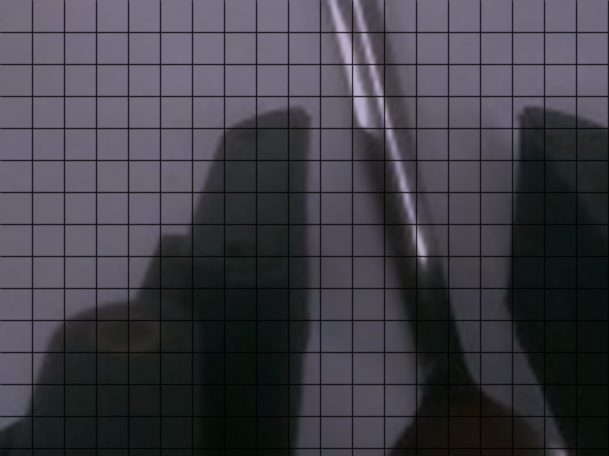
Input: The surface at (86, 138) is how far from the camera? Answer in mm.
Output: 117
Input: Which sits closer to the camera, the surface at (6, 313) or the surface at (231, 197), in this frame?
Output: surface at (231, 197)
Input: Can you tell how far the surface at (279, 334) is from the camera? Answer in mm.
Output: 74
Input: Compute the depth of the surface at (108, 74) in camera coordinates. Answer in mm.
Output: 117
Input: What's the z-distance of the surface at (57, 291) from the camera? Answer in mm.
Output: 117
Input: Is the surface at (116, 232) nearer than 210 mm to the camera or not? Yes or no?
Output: Yes
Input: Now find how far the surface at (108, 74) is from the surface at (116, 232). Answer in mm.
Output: 20
